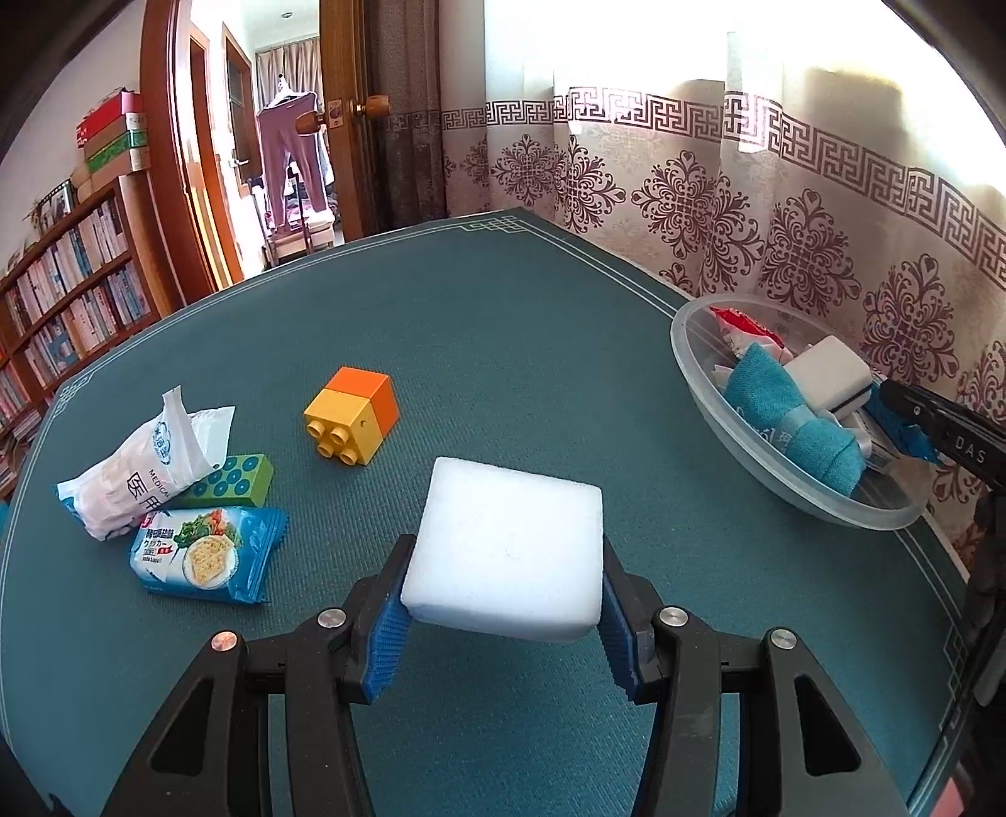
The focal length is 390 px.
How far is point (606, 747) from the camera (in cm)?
10.5
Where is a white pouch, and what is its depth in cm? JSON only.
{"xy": [176, 449], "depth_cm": 13.8}
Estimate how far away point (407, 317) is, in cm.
29.3
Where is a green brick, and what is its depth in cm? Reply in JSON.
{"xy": [243, 481], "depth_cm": 16.6}
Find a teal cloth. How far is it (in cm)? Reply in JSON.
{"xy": [762, 393], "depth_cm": 18.5}
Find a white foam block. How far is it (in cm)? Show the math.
Location: (508, 557)
Endpoints: (417, 536), (602, 572)
Size in the image = √((602 − 417)² + (572 − 536)²) = 188 px
Physical size ≈ 4.8 cm
Distance = focal length × physical size / size in the image = 390 × 4.8 / 188 = 10.0 cm
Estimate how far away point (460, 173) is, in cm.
71.4
